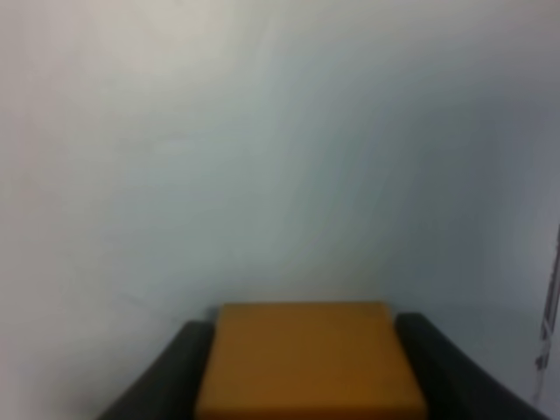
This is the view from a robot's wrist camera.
depth of the spot at column 68, row 244 12.8 centimeters
Straight-line distance, the spot at column 27, row 193 to the orange cube at column 311, row 359? 7.5 centimeters
What depth would a depth sensor at the camera report for the orange cube at column 311, row 359? 11.3 centimeters
So how far away from us is the spot at column 57, row 79 in this picture? 11.8 centimeters
From where this photo was taken, how far away is the spot at column 431, row 72? 11.9 centimeters
From where this photo was taken, how far away is the spot at column 27, row 193? 12.5 centimeters
